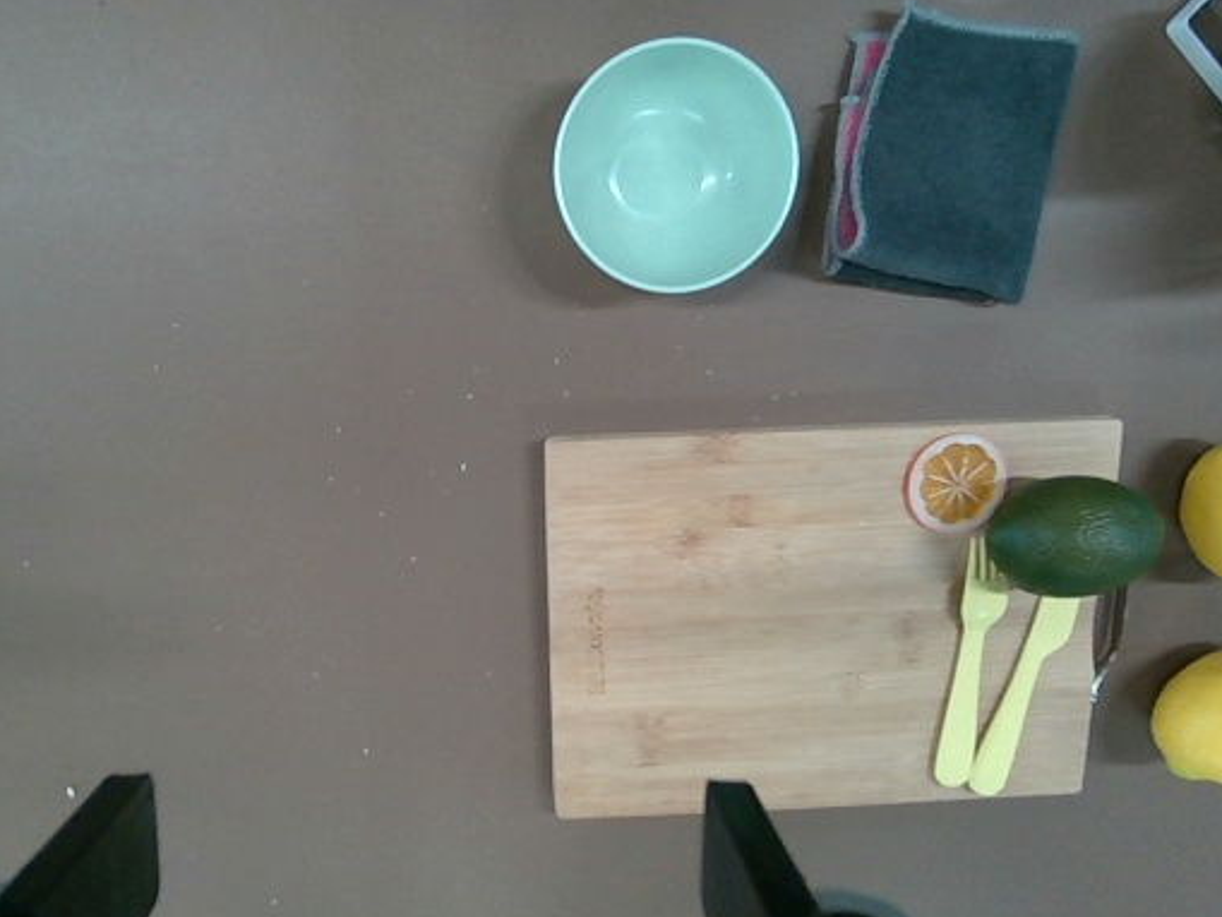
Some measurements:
Q: How wide do my fingers need to spread to hold the green bowl near (680,162)? In cm, please.
A: About 12.0 centimetres.
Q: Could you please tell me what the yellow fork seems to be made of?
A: The yellow fork seems to be made of plastic.
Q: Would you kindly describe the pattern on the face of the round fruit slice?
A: Orange segments radiating from the centre
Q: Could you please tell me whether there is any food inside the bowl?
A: No, it's empty.
Q: For a two-finger grasp, how wide is the orange slice near (961,483)? In cm, please.
A: Something like 5.8 centimetres.
